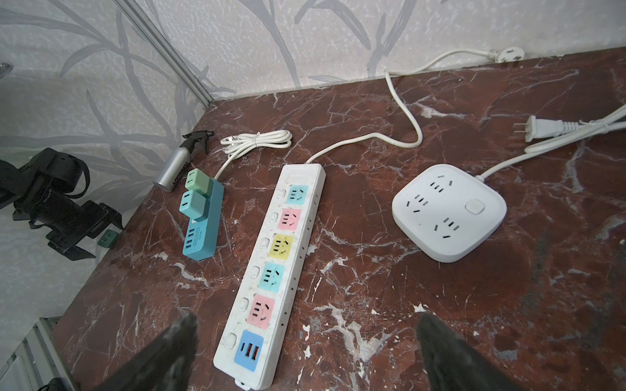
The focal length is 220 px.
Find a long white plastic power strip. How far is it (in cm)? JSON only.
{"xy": [251, 342], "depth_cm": 27.8}
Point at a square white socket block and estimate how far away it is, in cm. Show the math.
Position in the image: (448, 210)
Endpoints: (415, 242), (477, 180)
Span in the image = sqrt((477 - 415)**2 + (242 - 180)**2) = 88 px
Physical span ~ 10.3 cm
Distance = focal length * physical span / span in the image = 220 * 10.3 / 88 = 25.8 cm
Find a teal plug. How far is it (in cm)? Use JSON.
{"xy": [194, 202], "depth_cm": 40.7}
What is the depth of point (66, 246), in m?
0.466
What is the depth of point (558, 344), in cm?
19.8
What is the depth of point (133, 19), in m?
0.612
